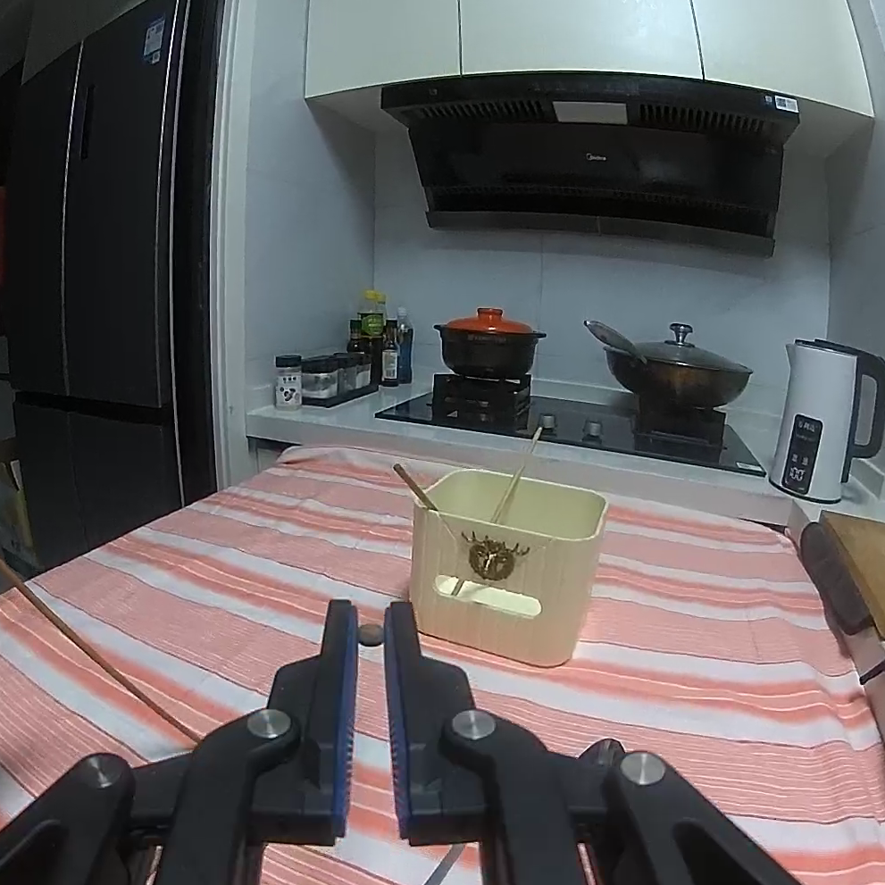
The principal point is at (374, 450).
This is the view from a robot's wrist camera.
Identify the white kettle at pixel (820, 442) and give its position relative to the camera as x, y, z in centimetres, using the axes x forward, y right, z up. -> (62.3, 69.0, 4.1)
